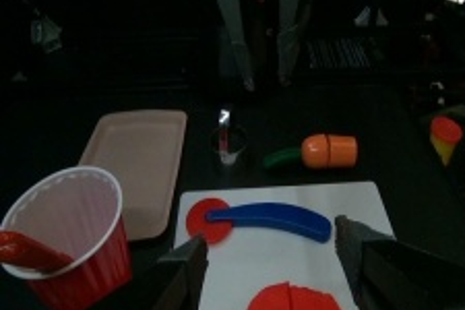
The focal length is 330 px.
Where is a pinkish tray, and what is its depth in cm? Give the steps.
Pixel: (131, 143)
Edge pixels: (81, 161), (177, 180)
Apparent size = √((177 - 81)² + (180 - 161)²) = 98 px
Real size ≈ 14.7 cm
Depth = focal length × real size / apparent size = 330 × 14.7 / 98 = 49.5 cm
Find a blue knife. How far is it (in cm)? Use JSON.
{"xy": [265, 224], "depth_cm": 40.9}
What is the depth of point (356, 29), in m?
0.773
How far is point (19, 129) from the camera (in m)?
0.545
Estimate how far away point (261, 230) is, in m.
0.410
